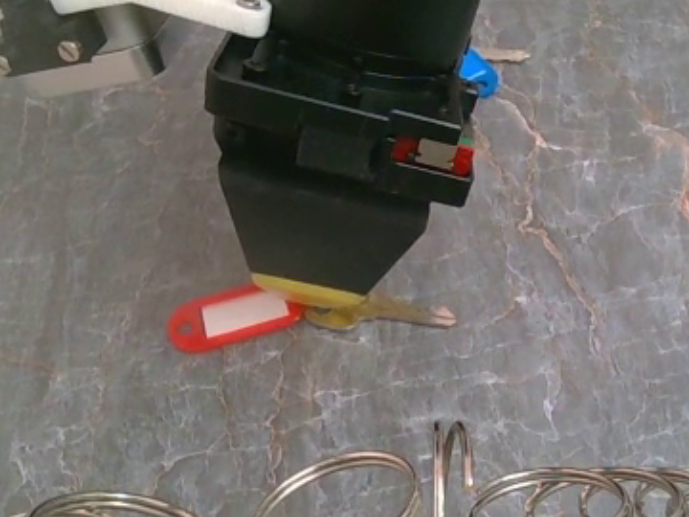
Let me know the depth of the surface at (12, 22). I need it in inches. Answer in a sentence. From the viewpoint of this photo, the surface at (12, 22) is 7.8 in away.
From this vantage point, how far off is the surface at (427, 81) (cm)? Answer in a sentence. Looking through the camera, the surface at (427, 81) is about 19.4 cm away.
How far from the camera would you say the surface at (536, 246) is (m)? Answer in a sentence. The distance between the lens and the surface at (536, 246) is 0.285 m.
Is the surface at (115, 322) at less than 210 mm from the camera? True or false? False
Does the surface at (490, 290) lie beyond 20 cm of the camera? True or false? True
